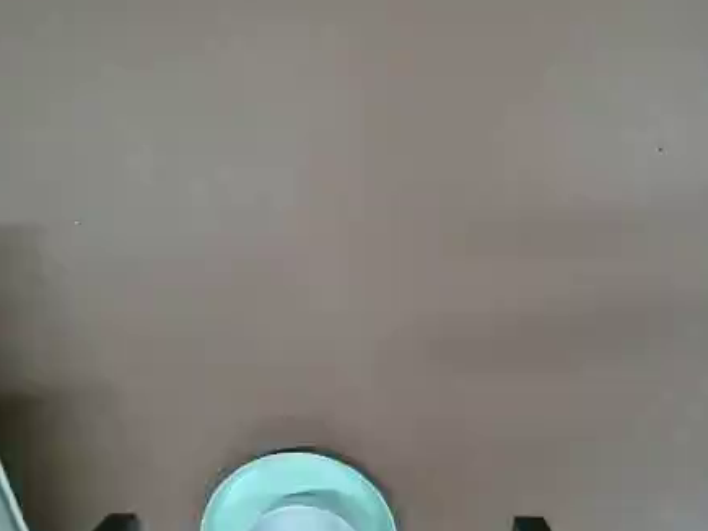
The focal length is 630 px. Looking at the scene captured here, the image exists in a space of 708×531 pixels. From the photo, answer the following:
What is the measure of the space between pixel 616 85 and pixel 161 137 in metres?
0.390

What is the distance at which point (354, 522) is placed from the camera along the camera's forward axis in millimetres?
570

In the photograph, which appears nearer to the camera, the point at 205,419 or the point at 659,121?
the point at 659,121

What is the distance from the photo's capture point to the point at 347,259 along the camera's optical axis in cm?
56.4

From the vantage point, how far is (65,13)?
0.553 metres

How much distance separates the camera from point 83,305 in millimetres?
577

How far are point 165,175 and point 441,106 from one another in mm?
247

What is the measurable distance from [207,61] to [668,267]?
0.438 meters

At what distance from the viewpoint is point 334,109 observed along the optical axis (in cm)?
55.2

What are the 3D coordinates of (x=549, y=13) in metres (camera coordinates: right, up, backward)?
(0.162, 0.208, -0.538)

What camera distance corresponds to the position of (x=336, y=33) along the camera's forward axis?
1.792 ft

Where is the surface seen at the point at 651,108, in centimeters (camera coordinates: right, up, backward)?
(25.3, 13.3, -54.2)

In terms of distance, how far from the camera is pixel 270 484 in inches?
22.95

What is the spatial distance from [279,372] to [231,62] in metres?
0.272

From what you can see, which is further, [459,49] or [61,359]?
[61,359]

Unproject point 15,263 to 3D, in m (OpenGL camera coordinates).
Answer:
(-0.306, 0.002, -0.575)

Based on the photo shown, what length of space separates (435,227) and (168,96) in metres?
0.255

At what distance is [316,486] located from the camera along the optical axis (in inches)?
22.88

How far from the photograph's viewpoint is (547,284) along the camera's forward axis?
0.559 meters

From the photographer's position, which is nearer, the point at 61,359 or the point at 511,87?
the point at 511,87

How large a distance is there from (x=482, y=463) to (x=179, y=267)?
332 millimetres
